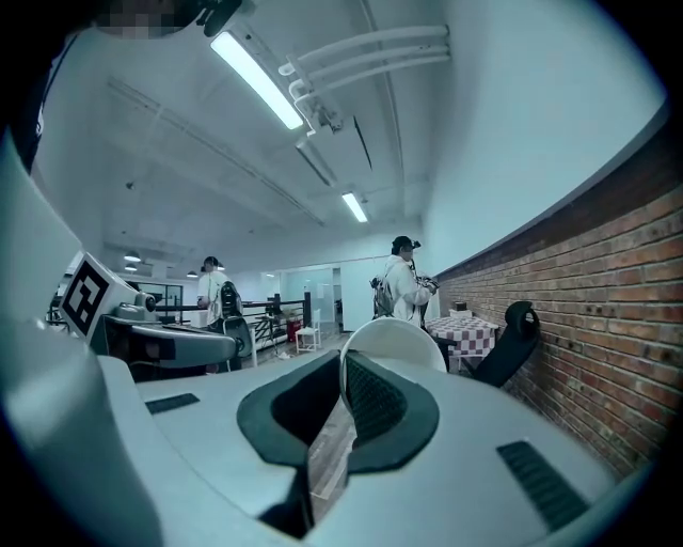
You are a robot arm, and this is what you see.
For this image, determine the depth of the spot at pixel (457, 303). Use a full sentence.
The z-distance from the camera to the spot at pixel (457, 303) is 1.68 meters.
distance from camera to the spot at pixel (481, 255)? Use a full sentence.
The camera depth at the spot at pixel (481, 255) is 1.36 meters.
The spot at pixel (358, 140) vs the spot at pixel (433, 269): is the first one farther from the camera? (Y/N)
N
